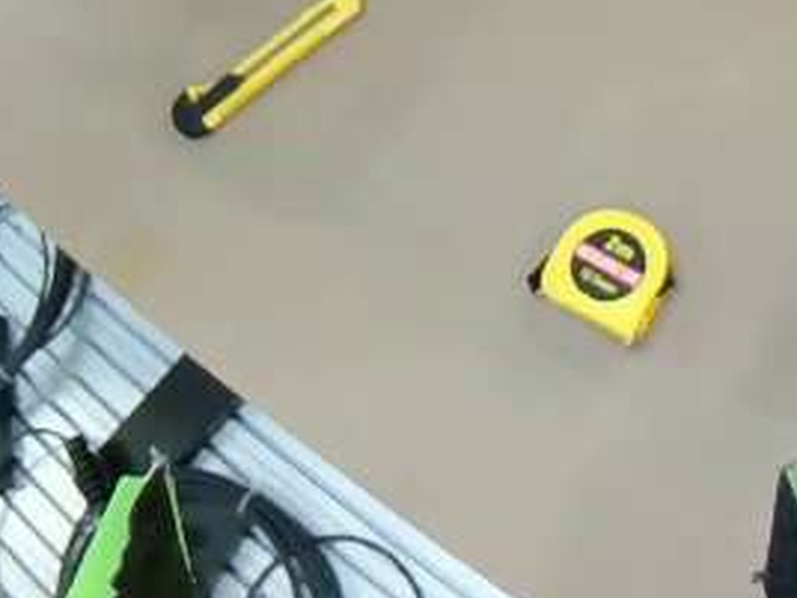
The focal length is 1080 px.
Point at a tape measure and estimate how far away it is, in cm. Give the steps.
Position in the image: (605, 272)
Endpoints: (580, 318), (639, 217)
Size in pixels = √((639 − 580)² + (318 − 217)²) = 117 px
Physical size ≈ 5.8 cm
Depth = focal length × physical size ÷ size in pixels = 1080 × 5.8 ÷ 117 = 53.5 cm
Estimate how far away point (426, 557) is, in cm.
67.4
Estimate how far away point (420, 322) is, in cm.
58.2
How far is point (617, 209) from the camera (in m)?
0.54
